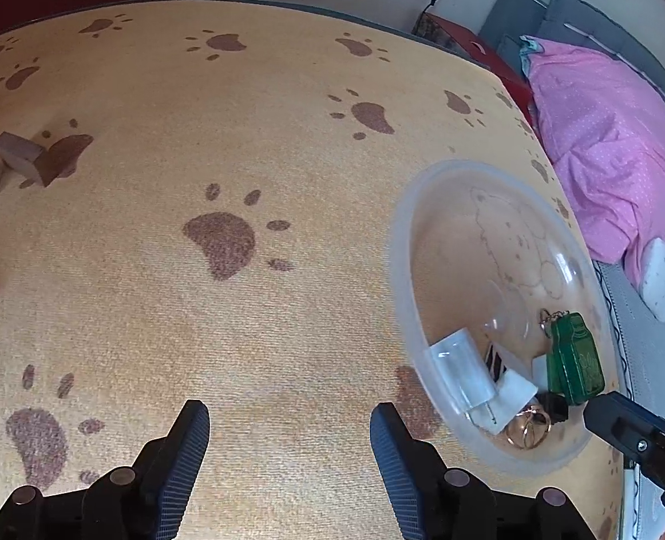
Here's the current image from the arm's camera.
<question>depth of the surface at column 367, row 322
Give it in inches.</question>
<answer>7.9 in.</answer>
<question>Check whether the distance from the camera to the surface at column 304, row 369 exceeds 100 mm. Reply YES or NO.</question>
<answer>YES.</answer>
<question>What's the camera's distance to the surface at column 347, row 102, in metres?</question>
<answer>0.287 m.</answer>
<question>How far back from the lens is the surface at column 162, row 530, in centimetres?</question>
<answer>5.5 cm.</answer>
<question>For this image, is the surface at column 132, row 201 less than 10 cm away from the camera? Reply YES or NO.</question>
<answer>NO.</answer>
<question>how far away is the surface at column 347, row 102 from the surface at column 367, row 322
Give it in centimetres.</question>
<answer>19.8 cm.</answer>
